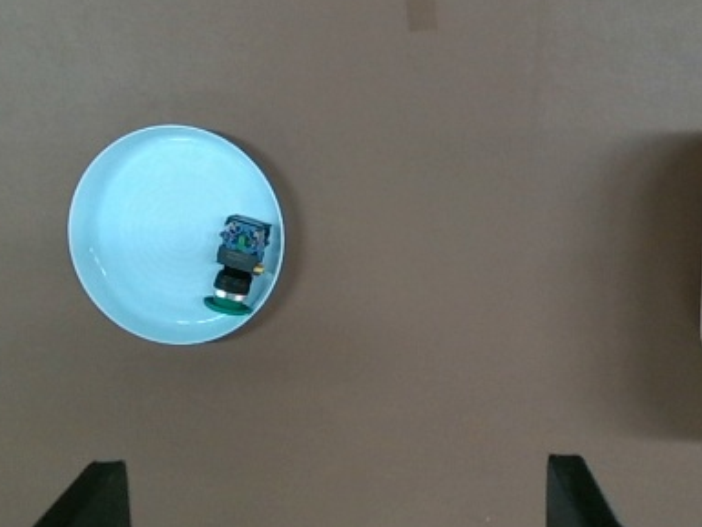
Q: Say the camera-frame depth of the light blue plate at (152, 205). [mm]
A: About 600 mm
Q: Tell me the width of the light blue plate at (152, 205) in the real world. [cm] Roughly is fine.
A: About 18 cm
